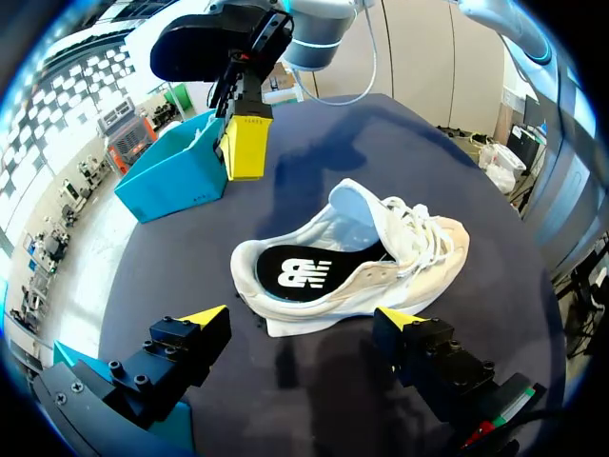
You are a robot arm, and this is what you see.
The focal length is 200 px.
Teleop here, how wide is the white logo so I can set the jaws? roughly 2.8 cm
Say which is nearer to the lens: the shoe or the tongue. the tongue
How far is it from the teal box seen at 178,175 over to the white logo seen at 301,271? roughly 35.3 cm
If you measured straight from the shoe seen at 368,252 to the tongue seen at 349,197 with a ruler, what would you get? roughly 7.0 cm
